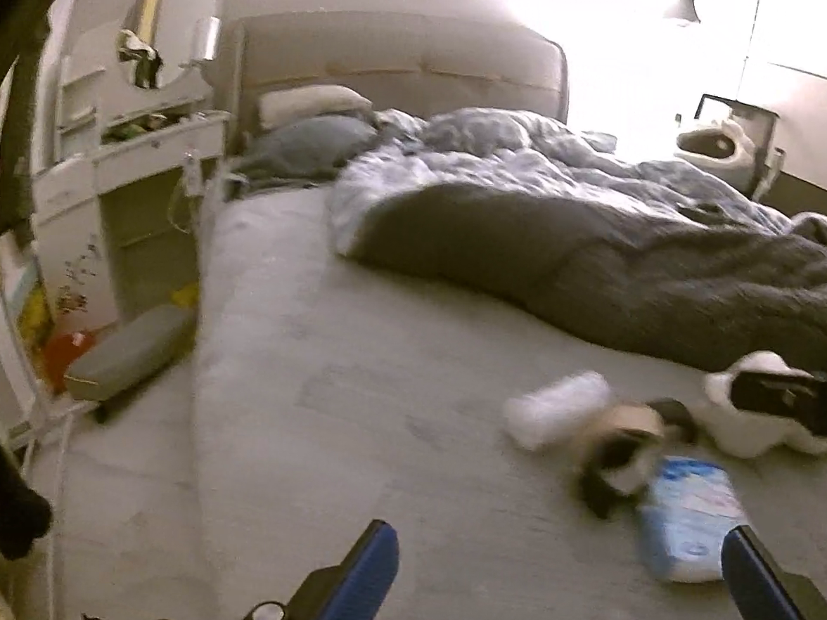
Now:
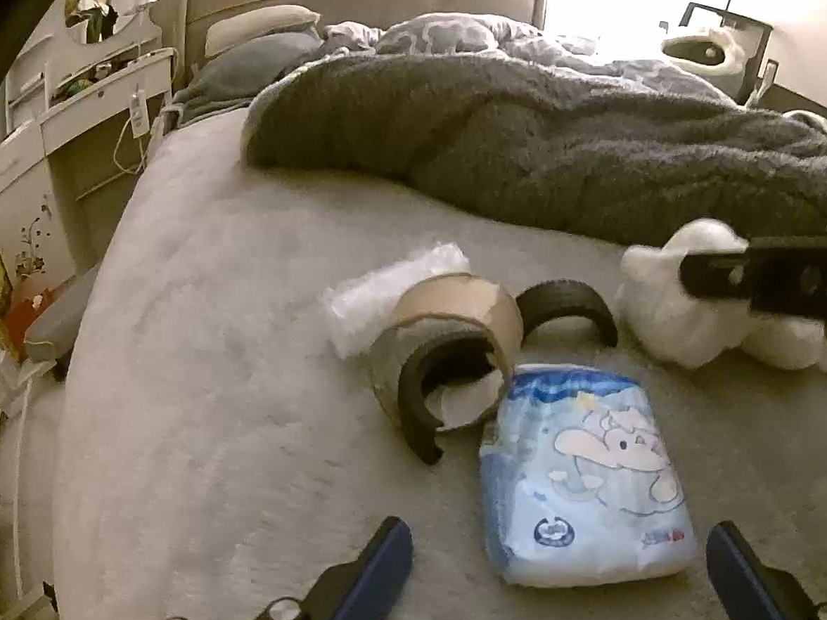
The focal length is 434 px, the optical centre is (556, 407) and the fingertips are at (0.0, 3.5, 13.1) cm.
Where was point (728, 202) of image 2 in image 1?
[765, 332]
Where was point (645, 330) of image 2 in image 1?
[718, 433]
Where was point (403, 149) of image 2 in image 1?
[516, 277]
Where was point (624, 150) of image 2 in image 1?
[689, 290]
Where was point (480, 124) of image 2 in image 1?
[581, 263]
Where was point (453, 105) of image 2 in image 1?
[560, 246]
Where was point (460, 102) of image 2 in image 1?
[566, 244]
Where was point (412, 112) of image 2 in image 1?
[525, 249]
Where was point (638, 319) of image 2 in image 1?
[714, 426]
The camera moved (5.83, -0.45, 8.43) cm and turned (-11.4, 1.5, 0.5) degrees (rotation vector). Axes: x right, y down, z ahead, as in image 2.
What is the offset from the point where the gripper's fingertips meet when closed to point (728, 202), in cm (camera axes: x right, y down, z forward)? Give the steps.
In image 1: (765, 332)
Lens distortion: too large to triangulate
Estimated depth ≈ 21.0 cm
Right of the camera ≈ 9.6 cm
Down from the camera ≈ -11.5 cm
Offset = (right, down, depth) - fingertips = (9.6, -11.5, 21.0) - (0.0, 3.5, 13.1) = (9.6, -15.0, 7.9) cm
Between the fingers? no
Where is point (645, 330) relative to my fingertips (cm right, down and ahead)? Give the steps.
In image 1: (718, 433)
Lens distortion: too large to triangulate
Estimated depth ≈ 17.5 cm
Right of the camera = (x - centre x) × depth / focal length = (645 - 556) × 17.5 / 434 = 3.6 cm
Down from the camera = (y - centre y) × depth / focal length = (330 - 407) × 17.5 / 434 = -3.1 cm
Offset = (right, down, depth) - fingertips = (3.6, -3.1, 17.5) - (0.0, 3.5, 13.1) = (3.6, -6.6, 4.4) cm
Between the fingers? no
